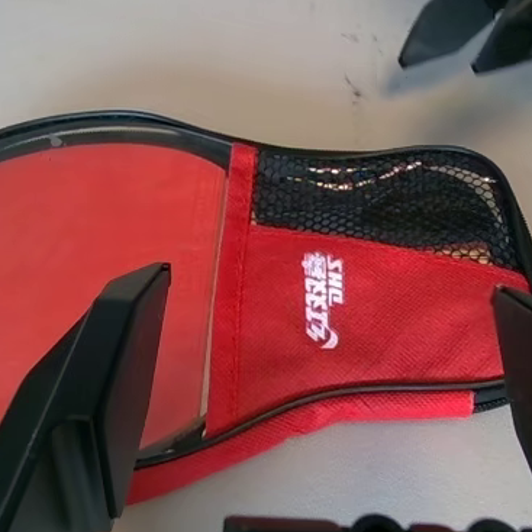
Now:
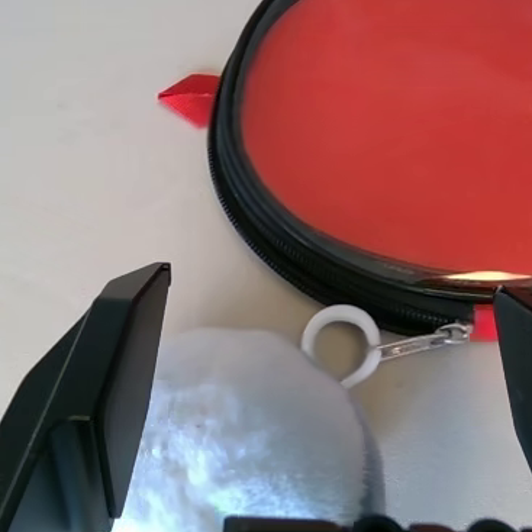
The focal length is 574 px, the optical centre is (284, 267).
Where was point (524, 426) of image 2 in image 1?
on the gripper
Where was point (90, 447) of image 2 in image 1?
on the gripper
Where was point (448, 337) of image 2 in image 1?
out of view
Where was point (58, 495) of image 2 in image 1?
on the gripper
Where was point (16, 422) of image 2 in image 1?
on the gripper
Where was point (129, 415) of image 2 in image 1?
on the gripper
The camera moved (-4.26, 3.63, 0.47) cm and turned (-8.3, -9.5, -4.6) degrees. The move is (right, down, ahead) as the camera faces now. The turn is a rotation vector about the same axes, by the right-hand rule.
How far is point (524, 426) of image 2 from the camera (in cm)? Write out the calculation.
Same point in image 1: it moves with the camera, so can't triangulate
Depth by eye ≈ 10.9 cm
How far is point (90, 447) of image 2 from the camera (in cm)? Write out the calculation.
Same point in image 1: it moves with the camera, so can't triangulate
Depth by eye ≈ 8.0 cm
